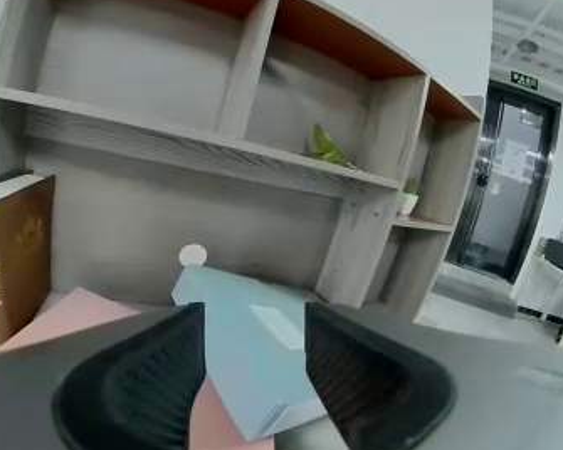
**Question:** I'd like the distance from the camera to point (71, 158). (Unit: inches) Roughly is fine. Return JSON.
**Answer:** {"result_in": 12}

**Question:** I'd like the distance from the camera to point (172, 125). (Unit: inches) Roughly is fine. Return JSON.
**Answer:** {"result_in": 10}

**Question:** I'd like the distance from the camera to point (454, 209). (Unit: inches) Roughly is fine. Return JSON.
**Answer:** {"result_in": 22}

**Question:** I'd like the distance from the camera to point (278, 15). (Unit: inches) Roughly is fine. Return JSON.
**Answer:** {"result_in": 12}

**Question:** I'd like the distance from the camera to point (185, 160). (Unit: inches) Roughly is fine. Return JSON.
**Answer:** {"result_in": 15}

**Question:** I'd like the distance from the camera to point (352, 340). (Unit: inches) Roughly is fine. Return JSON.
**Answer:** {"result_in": 3}

